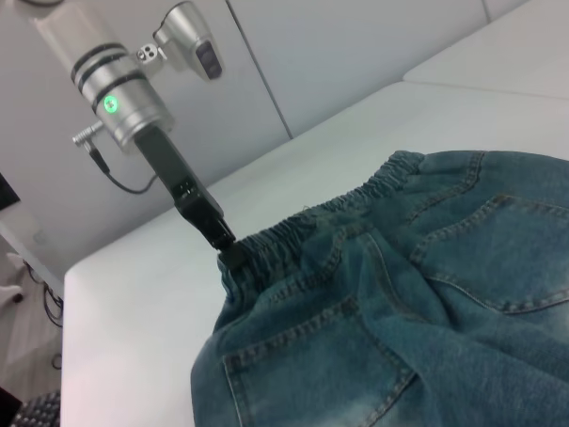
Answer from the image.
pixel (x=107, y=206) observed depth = 881 mm
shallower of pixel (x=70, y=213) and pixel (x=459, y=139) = pixel (x=459, y=139)
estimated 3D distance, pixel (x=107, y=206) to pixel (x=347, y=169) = 392 mm
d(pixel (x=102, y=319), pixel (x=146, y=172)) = 294 mm
